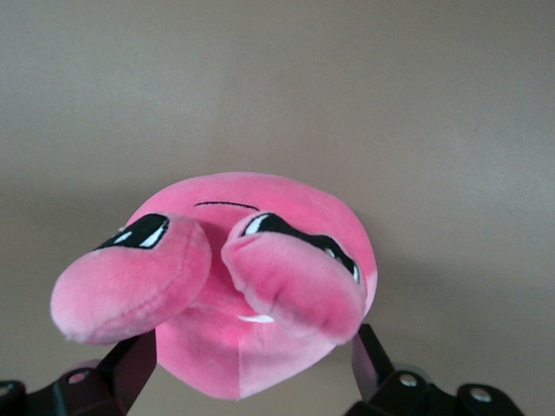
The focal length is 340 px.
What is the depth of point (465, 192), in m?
0.290
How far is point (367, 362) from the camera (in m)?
0.122
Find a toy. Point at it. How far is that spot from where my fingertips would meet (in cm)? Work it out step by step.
Where the fingertips would meet: pixel (257, 331), depth ≈ 16.4 cm
Toy: pixel (247, 268), depth ≈ 11.8 cm
Forward = object depth - fingertip depth = 11.8 - 16.4 = -4.6 cm
Right of the fingertips ≈ 0.0 cm
Down from the fingertips ≈ -3.9 cm
Total distance = √(forward² + right² + down²) = √((-4.6)² + 0.0² + (-3.9)²) = 6.0 cm
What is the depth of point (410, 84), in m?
0.284
